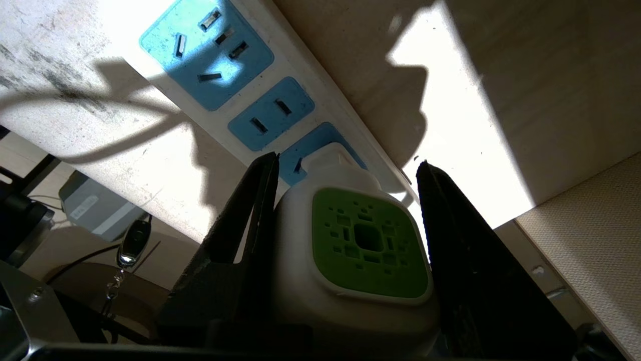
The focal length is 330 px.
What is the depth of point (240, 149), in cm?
14.1
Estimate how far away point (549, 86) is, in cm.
17.5
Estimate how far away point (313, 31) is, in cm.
14.3
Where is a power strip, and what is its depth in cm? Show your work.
Location: (272, 115)
Edges: (237, 157), (319, 64)
Span in pixels = √((319 − 237)² + (157 − 64)²) = 124 px
True span ≈ 5.2 cm
Distance = focal length × true span / span in pixels = 330 × 5.2 / 124 = 13.8 cm
